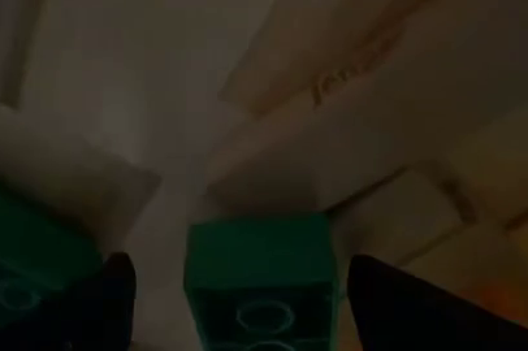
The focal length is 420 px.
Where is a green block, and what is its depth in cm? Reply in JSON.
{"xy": [263, 280], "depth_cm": 9.2}
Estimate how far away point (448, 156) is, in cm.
10.7
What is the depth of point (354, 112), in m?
0.085
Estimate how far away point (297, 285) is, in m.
0.090
